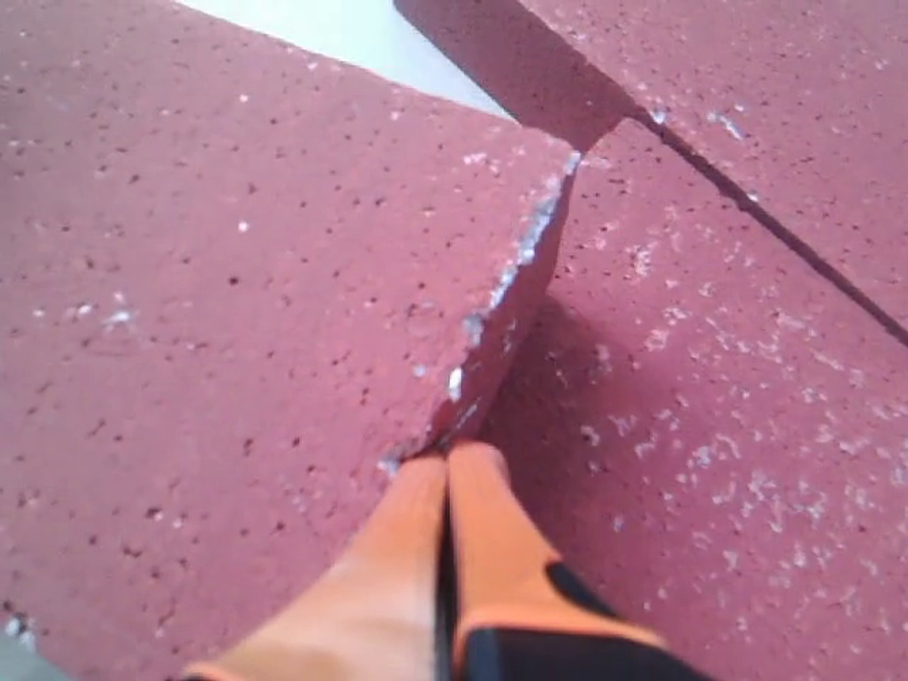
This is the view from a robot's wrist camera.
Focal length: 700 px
how far forward along the approach axis is the laid brick located at [683, 427] relative to the finger tips
approximately 2 in

Need to know: does aligning with the laid brick located at [683, 427] require a leftward move of the jaws? (Y/N)
N

Right or left: which way to slide the gripper toward the slanted brick located at [240, 284]?
left

